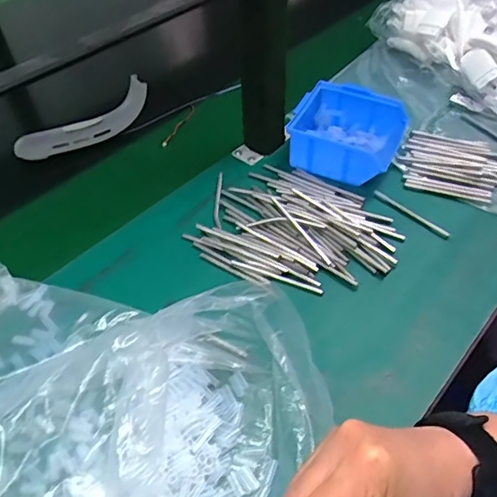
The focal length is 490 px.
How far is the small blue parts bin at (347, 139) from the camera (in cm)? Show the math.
Endpoints: (294, 113), (399, 148)
Real size ≈ 14.7 cm
Size in the image = √((399 − 294)² + (148 − 113)²) = 111 px
Distance = focal length × real size ÷ size in the image = 490 × 14.7 ÷ 111 = 64.9 cm
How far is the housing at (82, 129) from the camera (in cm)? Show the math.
Endpoints: (17, 157), (147, 85)
Real size ≈ 20.9 cm
Size in the image = √((147 − 17)² + (157 − 85)²) = 149 px
Distance = focal length × real size ÷ size in the image = 490 × 20.9 ÷ 149 = 68.7 cm
